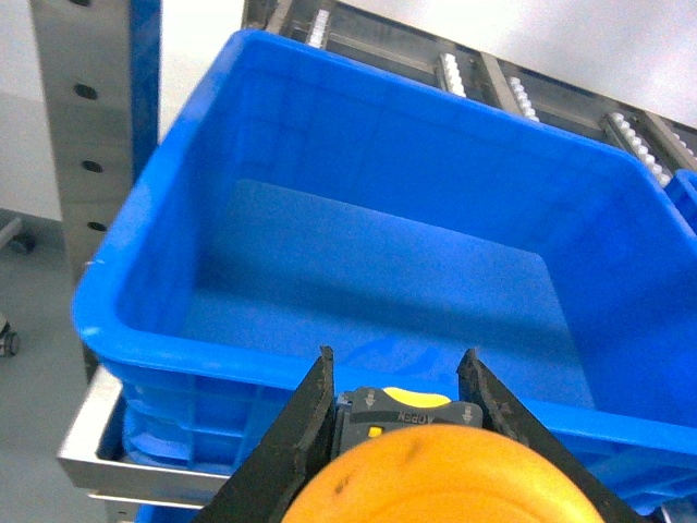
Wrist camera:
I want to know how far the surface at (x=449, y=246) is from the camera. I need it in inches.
about 20.2 inches

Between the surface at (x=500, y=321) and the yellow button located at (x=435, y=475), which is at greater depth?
the surface at (x=500, y=321)

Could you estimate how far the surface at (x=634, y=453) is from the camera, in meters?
about 0.247 meters

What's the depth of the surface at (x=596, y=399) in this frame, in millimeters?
about 445 millimeters

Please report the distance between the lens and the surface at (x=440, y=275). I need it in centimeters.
about 48.4 centimeters

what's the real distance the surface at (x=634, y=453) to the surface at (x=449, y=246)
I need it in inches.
about 11.9 inches

